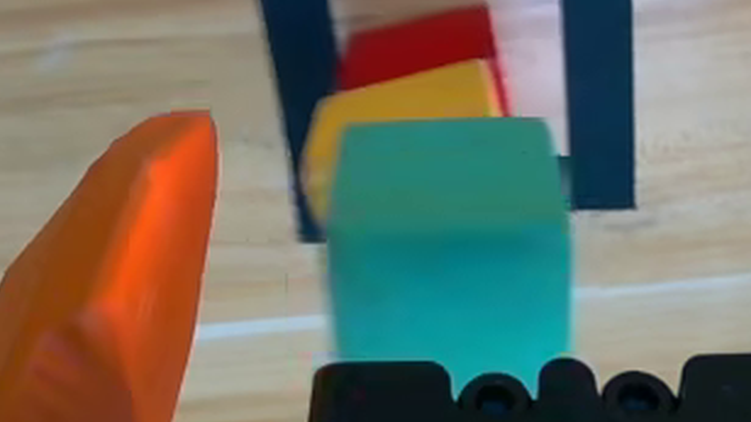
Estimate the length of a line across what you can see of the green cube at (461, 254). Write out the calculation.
Physical size ≈ 3.8 cm
Endpoints: (327, 254), (569, 254)
Size in the image = 569 - 327 = 242 px
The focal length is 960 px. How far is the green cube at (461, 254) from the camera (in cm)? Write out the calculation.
Distance from the camera = focal length * physical size / size in the image = 960 * 3.8 / 242 = 15.1 cm
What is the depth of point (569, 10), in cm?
26.4
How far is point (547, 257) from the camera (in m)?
0.152
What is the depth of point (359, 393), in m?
0.079
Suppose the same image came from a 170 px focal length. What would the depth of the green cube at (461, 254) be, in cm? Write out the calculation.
Distance from the camera = focal length * physical size / size in the image = 170 * 3.8 / 242 = 2.7 cm
